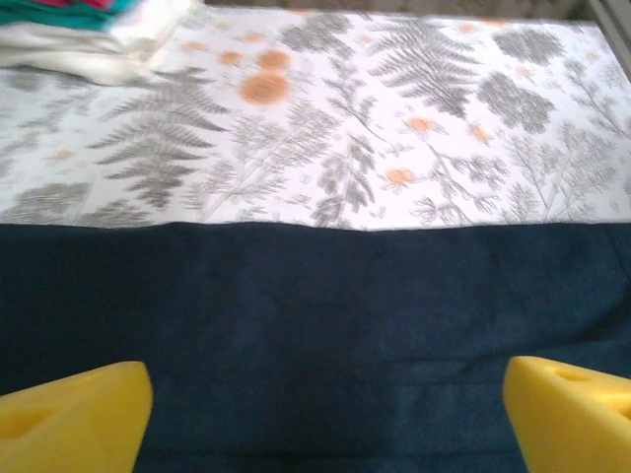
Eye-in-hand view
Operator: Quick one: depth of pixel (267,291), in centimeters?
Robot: 21.4 cm
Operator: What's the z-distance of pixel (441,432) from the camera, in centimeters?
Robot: 17.1 cm
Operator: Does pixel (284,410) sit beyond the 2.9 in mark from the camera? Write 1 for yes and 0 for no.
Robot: 1
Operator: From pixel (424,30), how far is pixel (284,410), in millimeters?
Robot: 358 mm
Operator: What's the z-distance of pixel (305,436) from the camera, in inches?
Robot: 6.8 in
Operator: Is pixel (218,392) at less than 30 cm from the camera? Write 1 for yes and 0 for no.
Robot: 1
